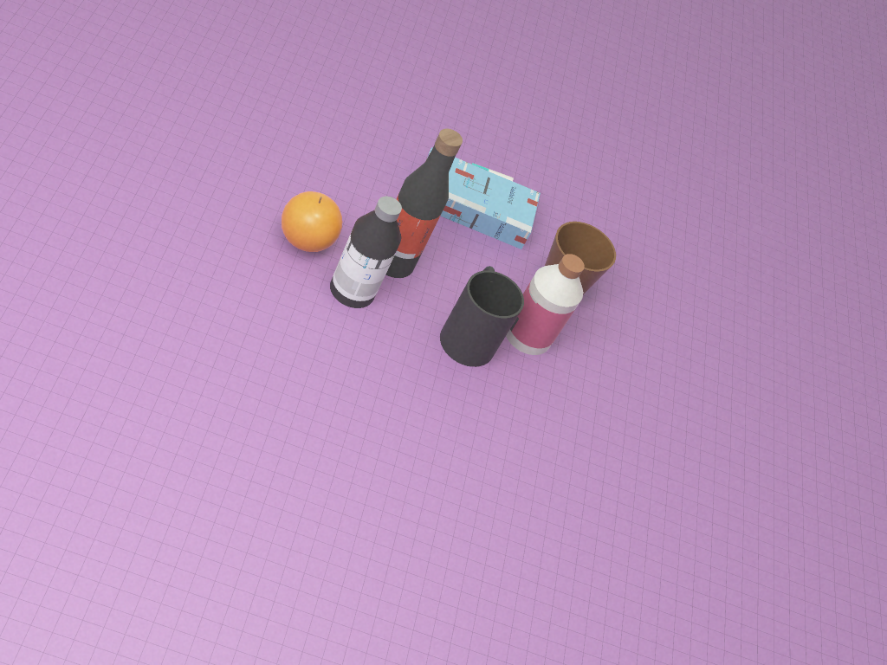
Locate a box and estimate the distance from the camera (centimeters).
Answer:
(490,203), 172.4 centimeters

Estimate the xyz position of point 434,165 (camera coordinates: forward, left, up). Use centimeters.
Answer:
(149.4, 1.1, 20.3)

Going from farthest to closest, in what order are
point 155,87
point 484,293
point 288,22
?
point 288,22 → point 155,87 → point 484,293

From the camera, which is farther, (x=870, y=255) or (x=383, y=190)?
(x=870, y=255)

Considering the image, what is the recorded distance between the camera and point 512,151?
1.873m

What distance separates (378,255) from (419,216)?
0.274ft

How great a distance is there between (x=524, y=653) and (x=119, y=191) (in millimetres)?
759

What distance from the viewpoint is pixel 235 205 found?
1609mm

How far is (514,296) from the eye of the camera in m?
1.552

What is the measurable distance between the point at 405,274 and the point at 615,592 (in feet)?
1.627

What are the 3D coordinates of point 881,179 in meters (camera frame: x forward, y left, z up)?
(2.172, -0.776, 0.271)

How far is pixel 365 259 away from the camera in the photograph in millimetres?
1500

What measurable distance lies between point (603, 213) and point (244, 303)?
2.007 feet

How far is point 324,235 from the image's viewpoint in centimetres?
155.8

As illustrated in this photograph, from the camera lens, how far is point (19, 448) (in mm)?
1291

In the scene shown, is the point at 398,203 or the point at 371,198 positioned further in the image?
the point at 371,198

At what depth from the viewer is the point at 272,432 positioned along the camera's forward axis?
4.630 feet

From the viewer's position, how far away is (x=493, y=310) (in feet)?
5.218
